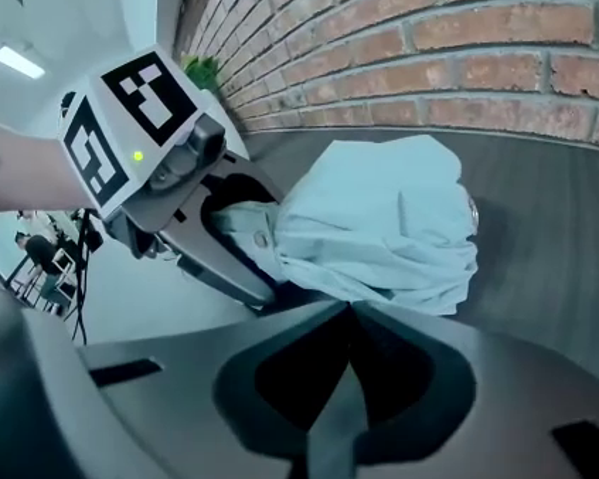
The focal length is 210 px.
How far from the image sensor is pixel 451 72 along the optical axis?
0.182 meters

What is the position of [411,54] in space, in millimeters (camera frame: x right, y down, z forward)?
(149, -263, 205)

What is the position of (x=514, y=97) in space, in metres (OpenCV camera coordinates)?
(0.257, -0.167, 0.137)

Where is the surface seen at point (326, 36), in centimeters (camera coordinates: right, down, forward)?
(3.0, -37.2, 28.7)

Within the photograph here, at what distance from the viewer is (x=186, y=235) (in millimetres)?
143

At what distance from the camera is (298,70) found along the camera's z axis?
409 mm

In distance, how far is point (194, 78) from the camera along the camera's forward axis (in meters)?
0.384

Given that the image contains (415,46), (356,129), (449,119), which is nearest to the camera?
(415,46)

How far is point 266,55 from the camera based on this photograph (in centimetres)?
45.7

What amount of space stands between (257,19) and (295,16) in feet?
0.543

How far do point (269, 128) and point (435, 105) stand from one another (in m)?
0.627

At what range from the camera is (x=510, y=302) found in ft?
0.314

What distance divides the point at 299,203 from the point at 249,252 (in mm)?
55

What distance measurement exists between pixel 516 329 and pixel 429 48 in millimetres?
334

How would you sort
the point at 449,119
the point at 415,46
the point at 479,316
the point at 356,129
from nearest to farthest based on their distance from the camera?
the point at 479,316
the point at 415,46
the point at 449,119
the point at 356,129

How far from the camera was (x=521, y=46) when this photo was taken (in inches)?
3.54

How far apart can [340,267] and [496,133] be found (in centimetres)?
29.2

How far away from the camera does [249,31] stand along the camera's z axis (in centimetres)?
43.4

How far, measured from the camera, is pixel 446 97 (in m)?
0.212

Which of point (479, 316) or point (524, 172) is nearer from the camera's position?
point (479, 316)

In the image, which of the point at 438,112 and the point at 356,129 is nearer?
the point at 438,112

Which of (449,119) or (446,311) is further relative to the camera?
(449,119)

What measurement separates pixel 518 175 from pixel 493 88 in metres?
0.128
